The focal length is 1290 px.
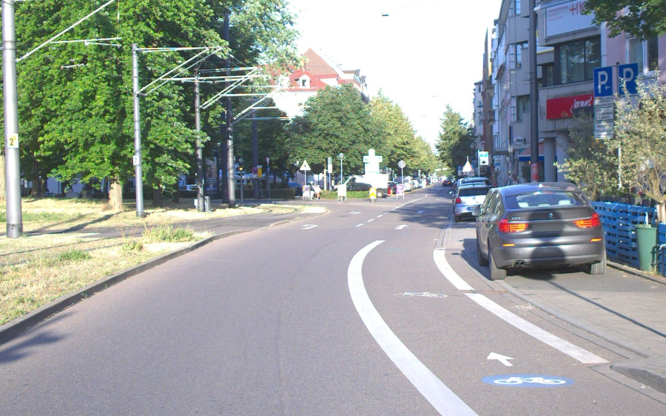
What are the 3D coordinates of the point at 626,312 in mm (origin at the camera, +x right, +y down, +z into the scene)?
(3499, 1241, 15398)

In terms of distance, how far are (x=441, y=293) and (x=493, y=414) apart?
10.1 meters

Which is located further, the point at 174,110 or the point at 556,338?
the point at 174,110

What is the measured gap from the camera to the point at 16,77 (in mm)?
57822

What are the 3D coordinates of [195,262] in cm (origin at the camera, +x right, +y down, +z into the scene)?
(-260, 103, 2448)

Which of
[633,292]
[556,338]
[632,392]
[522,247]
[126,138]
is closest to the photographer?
[632,392]

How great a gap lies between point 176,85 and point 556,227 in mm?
37681

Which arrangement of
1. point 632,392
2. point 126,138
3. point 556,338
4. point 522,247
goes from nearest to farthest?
point 632,392 < point 556,338 < point 522,247 < point 126,138

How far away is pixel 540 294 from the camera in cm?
1825

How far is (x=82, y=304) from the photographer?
16.4 meters

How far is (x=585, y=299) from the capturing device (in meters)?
17.2

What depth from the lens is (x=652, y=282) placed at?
62.3 ft

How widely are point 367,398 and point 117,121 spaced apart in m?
47.2

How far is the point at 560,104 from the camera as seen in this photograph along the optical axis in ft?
193

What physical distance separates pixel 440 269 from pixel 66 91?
3629cm

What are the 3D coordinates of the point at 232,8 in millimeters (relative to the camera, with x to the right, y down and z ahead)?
(-4794, -9463, 61494)

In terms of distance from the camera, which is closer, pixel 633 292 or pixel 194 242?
pixel 633 292

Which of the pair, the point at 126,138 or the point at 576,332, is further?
the point at 126,138

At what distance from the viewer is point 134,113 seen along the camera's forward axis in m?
56.7

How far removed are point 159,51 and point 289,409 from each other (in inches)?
1897

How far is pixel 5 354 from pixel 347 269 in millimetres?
11996

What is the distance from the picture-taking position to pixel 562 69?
6949 centimetres

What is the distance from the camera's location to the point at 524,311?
638 inches
